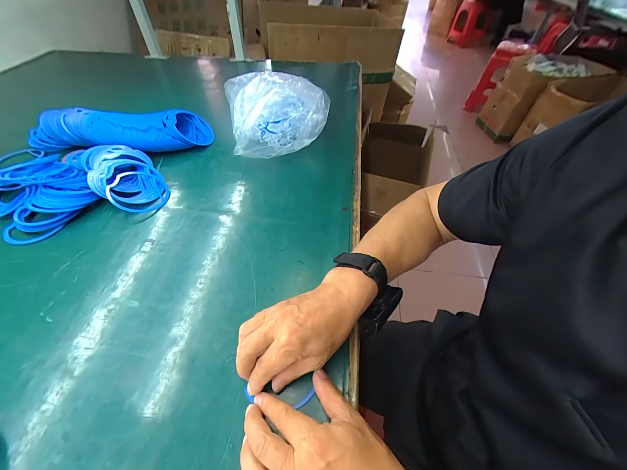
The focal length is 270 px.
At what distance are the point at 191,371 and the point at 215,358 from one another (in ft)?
0.089

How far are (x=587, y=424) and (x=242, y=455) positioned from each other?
0.897ft

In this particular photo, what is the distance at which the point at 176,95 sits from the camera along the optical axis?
3.446 ft

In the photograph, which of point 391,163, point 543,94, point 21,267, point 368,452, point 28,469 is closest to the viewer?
point 368,452

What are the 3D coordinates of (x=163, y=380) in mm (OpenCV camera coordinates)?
(-170, 165, 300)

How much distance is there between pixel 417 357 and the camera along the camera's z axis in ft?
1.666

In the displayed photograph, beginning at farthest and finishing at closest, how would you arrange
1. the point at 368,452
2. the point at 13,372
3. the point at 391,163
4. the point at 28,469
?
the point at 391,163
the point at 13,372
the point at 28,469
the point at 368,452

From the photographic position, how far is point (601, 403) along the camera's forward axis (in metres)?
0.176

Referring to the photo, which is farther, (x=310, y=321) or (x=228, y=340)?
(x=228, y=340)

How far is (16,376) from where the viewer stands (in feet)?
1.000

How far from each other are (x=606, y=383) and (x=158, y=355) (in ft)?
1.335

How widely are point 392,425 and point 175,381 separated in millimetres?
386

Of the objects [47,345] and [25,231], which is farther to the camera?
[25,231]

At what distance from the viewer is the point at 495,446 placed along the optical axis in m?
0.275

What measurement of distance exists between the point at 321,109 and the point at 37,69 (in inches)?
44.63

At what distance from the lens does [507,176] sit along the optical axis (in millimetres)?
275

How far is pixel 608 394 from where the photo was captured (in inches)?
6.71

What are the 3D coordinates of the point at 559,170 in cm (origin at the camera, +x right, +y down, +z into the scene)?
(20.6, -5.4, 22.2)

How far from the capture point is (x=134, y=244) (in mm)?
426

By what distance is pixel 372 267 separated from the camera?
1.038 ft

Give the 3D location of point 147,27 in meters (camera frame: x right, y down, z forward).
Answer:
(-0.586, -0.730, 0.934)

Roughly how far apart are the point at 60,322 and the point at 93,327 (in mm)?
46

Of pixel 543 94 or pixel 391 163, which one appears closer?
pixel 391 163
